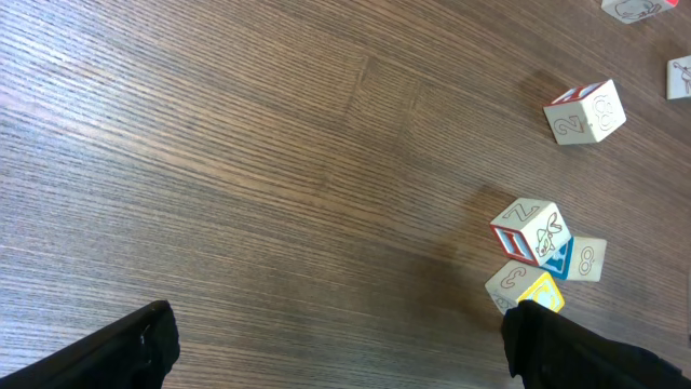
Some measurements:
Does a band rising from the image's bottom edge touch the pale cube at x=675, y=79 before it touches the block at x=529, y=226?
No.
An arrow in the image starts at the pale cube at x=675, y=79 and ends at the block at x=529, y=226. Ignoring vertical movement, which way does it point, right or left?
Left.
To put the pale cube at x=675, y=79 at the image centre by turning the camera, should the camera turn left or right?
Right.
